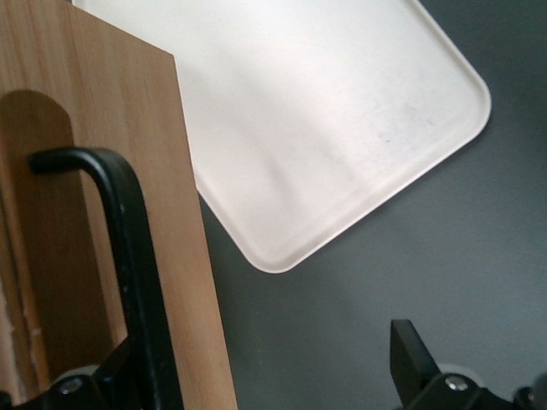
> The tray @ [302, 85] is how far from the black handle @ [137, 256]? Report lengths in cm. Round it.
29 centimeters
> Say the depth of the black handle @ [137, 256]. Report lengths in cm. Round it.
12 centimeters
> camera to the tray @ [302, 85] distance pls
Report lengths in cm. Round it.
37 centimeters
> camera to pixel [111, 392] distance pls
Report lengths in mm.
110 millimeters
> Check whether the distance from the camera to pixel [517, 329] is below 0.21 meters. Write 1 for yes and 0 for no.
0
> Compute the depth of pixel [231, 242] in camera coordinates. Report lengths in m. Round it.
0.41 meters
